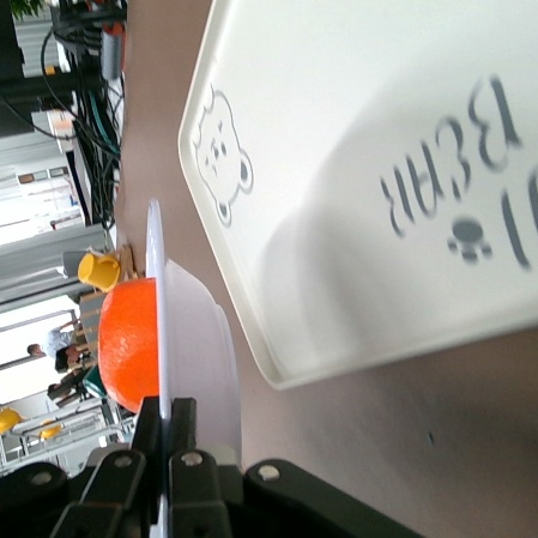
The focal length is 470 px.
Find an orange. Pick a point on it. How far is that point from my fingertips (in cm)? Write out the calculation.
Where the fingertips would meet: at (170, 421), depth ~ 16.4 cm
Orange: at (127, 316), depth ~ 20.7 cm
Forward = object depth - fingertip depth = 20.7 - 16.4 = 4.3 cm
Right of the fingertips ~ -2.2 cm
Down from the fingertips ~ -3.1 cm
Straight-line distance = sqrt(forward**2 + right**2 + down**2) = sqrt(4.3**2 + (-2.2)**2 + (-3.1)**2) = 5.7 cm
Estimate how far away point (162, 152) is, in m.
0.60
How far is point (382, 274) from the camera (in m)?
0.25
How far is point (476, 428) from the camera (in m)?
0.22
